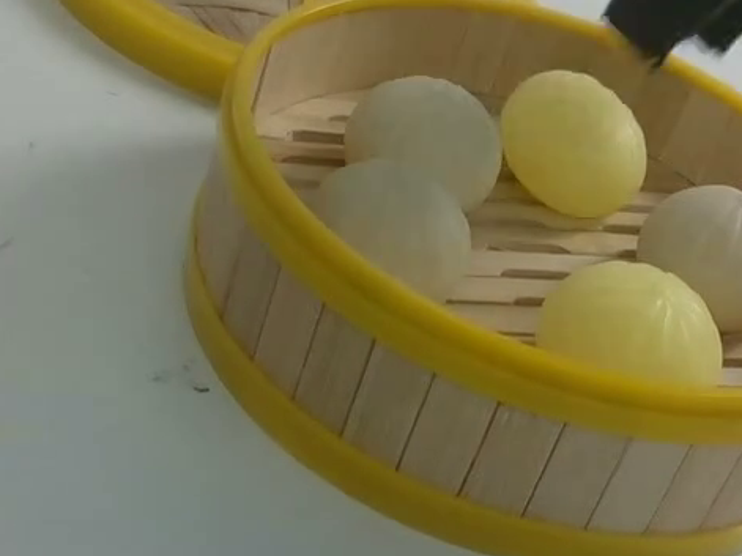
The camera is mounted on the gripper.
will need to grip the yellow bun at [574, 140], how wide is it
In cm, please. Format: JSON Answer: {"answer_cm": 5.6}
If you stretched a string from the basket at [560, 463] straight to the yellow bun at [574, 140], how long would it be, in cm? Format: JSON Answer: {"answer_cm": 14.7}
Which lies at a shorter distance from the camera: the yellow bun at [574, 140] or the basket at [560, 463]? Format: JSON Answer: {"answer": "basket"}
